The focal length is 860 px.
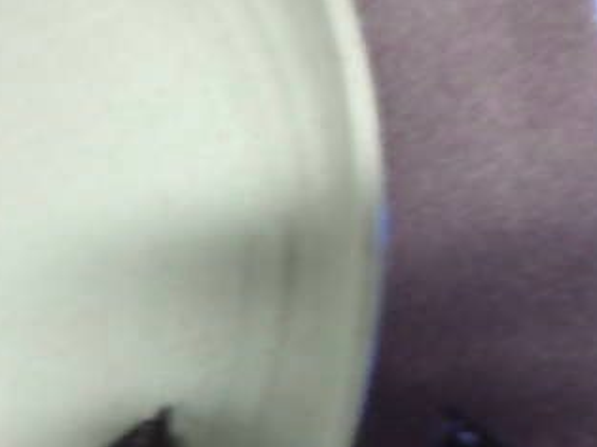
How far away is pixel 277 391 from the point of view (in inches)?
4.73

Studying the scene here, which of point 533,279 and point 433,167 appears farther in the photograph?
point 433,167

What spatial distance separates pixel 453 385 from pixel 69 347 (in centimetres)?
12.1

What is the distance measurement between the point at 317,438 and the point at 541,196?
141mm

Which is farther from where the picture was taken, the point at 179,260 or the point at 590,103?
the point at 590,103

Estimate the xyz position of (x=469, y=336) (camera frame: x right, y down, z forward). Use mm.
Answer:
(46, 30, 230)

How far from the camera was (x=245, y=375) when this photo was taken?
12.8cm

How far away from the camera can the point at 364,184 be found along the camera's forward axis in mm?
101

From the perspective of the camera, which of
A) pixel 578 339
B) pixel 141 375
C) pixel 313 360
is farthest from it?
pixel 578 339

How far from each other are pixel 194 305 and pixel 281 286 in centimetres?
1.7

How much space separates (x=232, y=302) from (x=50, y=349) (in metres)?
0.035

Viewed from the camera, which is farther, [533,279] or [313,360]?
[533,279]

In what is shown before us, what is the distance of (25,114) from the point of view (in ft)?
0.495

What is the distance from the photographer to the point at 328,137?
11.4cm

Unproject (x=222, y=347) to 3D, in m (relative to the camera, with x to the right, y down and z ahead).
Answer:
(-0.012, 0.019, 0.132)

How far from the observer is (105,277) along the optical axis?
142 mm

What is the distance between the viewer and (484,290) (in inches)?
9.03

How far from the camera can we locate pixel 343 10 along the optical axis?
4.07 inches

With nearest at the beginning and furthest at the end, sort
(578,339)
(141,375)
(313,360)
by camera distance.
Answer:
(313,360) < (141,375) < (578,339)

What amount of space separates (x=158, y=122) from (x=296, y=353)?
0.047 metres

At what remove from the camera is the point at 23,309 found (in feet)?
0.482

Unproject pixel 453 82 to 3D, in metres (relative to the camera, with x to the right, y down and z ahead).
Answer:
(0.044, -0.040, 0.244)
